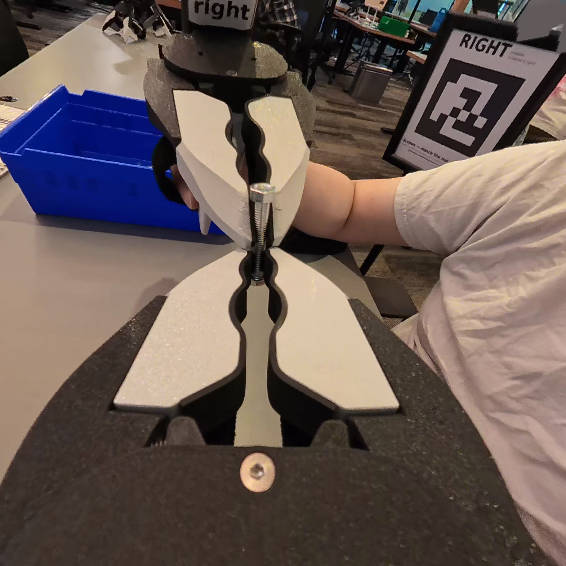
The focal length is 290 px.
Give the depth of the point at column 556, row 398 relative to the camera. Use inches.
It's roughly 11.1 inches from the lens.
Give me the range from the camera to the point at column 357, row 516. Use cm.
4.8 centimetres from the camera.
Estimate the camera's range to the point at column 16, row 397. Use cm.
Around 23.8 centimetres.
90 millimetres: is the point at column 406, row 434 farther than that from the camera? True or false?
False.
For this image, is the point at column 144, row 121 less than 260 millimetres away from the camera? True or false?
False.
